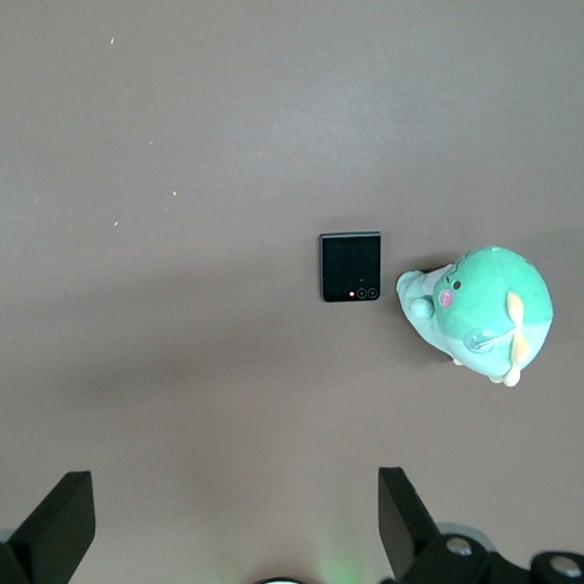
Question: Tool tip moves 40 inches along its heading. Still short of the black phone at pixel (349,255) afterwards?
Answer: nope

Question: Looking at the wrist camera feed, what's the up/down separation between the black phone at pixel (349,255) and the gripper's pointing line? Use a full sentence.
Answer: From the hand camera's perspective, the black phone at pixel (349,255) is offset from the gripper centerline by 3 inches up.

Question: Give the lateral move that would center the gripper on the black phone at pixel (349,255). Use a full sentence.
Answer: The lateral shift required before the jaws line up with the black phone at pixel (349,255) is 4 inches right.

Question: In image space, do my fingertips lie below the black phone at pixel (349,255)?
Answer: Yep.

